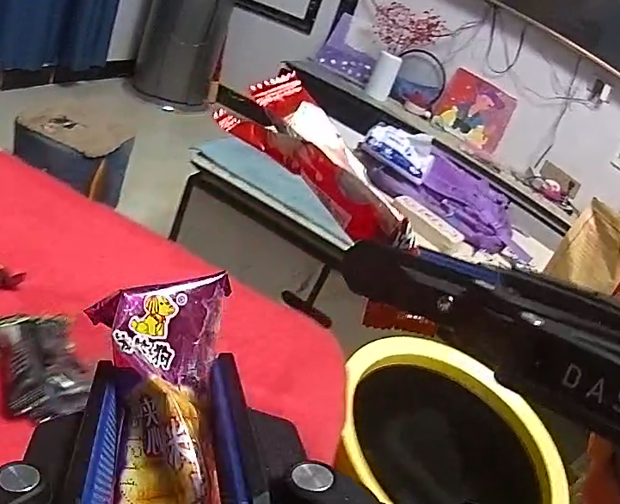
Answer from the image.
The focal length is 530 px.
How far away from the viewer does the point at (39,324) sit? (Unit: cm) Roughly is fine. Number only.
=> 24
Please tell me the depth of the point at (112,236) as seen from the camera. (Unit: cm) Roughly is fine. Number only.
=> 35
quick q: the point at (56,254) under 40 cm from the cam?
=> Yes
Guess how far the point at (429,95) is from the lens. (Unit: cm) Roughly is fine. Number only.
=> 219
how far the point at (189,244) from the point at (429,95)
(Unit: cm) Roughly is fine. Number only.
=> 155
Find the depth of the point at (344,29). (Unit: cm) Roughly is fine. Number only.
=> 225
